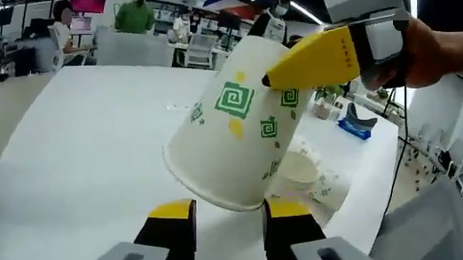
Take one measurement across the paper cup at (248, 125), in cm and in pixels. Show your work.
True size ≈ 5.1 cm
Edges: (203, 94), (284, 151)
Size in the image = √((284 - 203)² + (151 - 94)²) = 99 px
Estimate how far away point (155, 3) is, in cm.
428.8
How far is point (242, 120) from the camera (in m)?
0.085
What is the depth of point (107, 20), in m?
3.738
